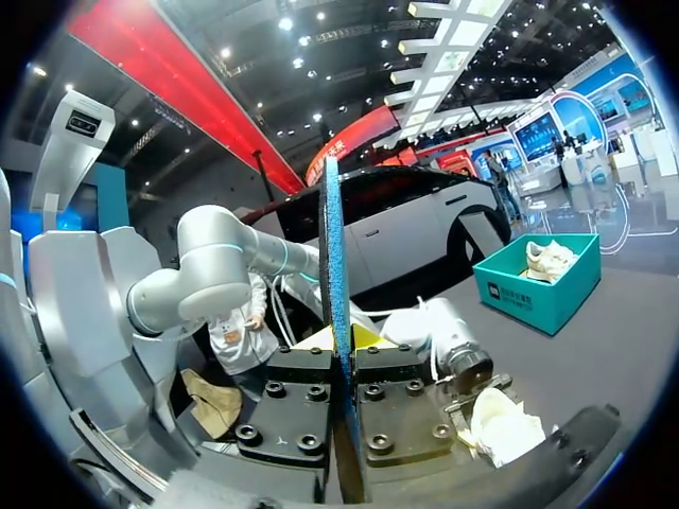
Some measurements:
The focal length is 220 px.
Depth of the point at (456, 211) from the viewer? 262 cm
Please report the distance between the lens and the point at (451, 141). 666 cm
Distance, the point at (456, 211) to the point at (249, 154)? 505 cm
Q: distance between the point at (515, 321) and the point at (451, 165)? 702 cm
